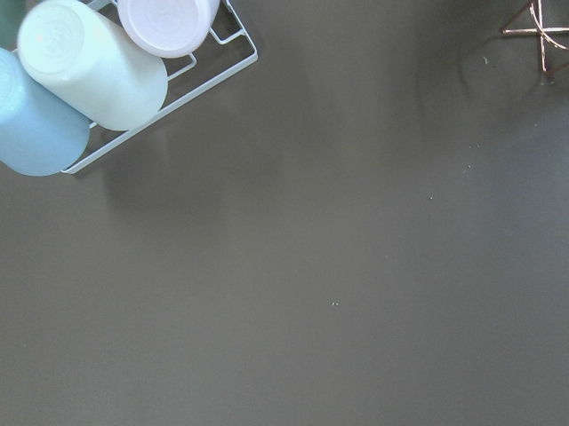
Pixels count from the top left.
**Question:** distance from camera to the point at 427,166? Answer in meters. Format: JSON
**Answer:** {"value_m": 0.408}

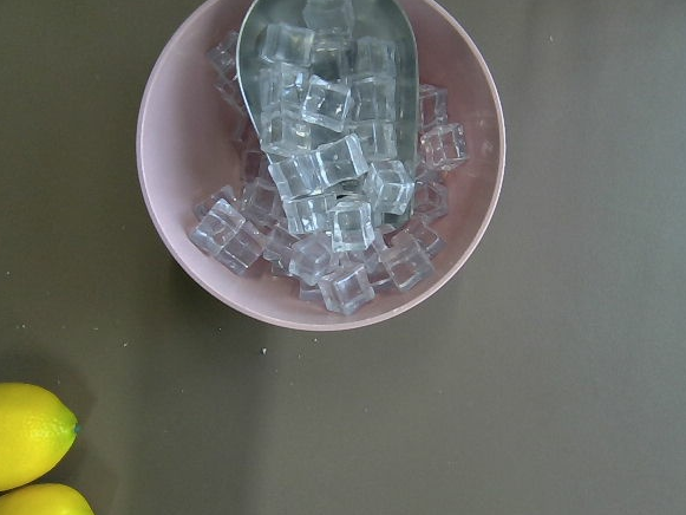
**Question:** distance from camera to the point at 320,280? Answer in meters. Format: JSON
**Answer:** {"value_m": 0.320}

